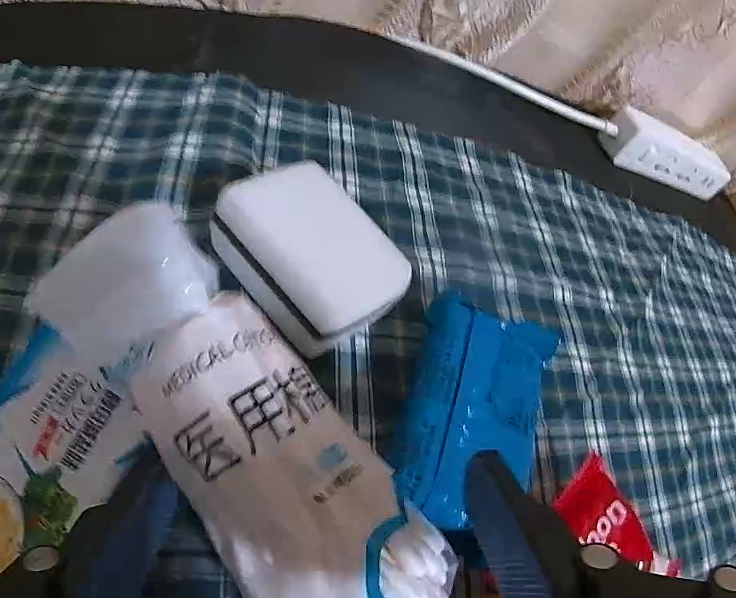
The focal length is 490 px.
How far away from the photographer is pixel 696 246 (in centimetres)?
35.2

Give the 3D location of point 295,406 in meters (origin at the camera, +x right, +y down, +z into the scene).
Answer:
(-0.016, 0.024, 0.105)

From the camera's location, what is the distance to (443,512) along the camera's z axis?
0.133 meters

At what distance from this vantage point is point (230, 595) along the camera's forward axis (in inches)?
4.51

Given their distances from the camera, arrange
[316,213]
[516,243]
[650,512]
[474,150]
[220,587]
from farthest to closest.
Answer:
[474,150] > [516,243] > [650,512] > [316,213] > [220,587]

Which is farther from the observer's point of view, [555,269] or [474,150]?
[474,150]

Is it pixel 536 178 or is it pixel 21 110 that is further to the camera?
pixel 536 178

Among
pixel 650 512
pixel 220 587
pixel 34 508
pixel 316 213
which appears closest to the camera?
pixel 34 508

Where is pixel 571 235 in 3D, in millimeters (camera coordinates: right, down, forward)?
(121, -38, 273)

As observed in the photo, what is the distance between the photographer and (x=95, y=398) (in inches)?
4.47

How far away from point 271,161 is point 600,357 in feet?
0.603

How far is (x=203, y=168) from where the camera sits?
191mm

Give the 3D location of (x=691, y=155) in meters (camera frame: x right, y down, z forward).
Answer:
(0.306, -0.137, 0.376)

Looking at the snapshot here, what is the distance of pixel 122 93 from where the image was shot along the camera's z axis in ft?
0.679

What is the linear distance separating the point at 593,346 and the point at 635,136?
0.219 metres

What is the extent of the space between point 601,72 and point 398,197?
0.248 meters

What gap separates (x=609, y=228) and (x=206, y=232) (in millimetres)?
253

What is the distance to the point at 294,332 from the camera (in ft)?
0.521

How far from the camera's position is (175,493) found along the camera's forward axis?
0.100 metres

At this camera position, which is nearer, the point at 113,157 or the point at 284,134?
the point at 113,157

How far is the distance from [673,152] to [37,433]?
47.4 cm

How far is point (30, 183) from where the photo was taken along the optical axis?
0.163 meters

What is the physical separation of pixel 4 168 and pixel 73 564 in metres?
0.176
